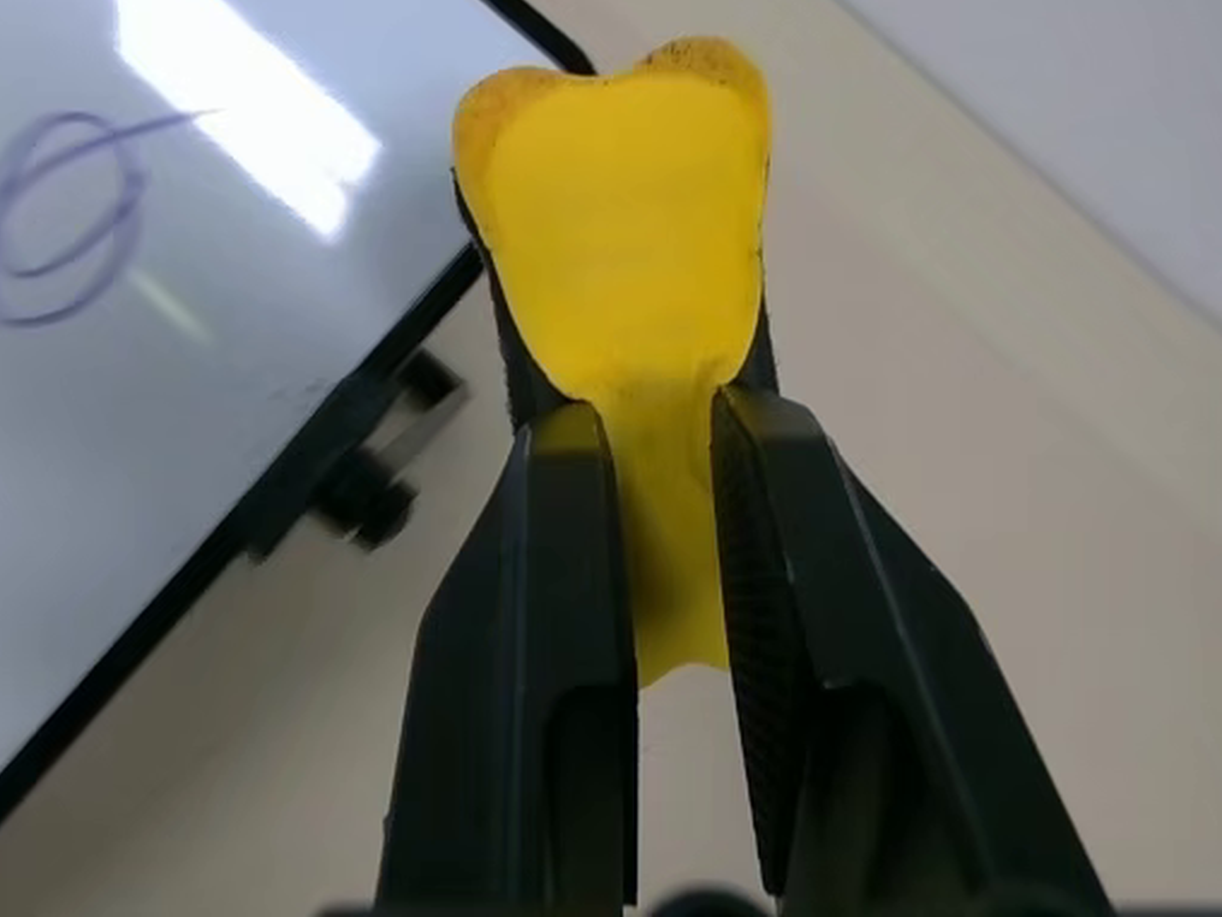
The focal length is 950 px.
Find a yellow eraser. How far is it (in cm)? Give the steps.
Position in the image: (626, 222)
Edges: (601, 78), (702, 662)
Apparent span = sqrt((702 - 601)**2 + (662 - 78)**2) = 593 px
True span ~ 7.0 cm
Depth = focal length * true span / apparent span = 950 * 7.0 / 593 = 11.2 cm
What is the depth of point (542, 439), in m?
0.086
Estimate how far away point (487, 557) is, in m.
0.071
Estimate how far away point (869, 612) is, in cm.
6.5
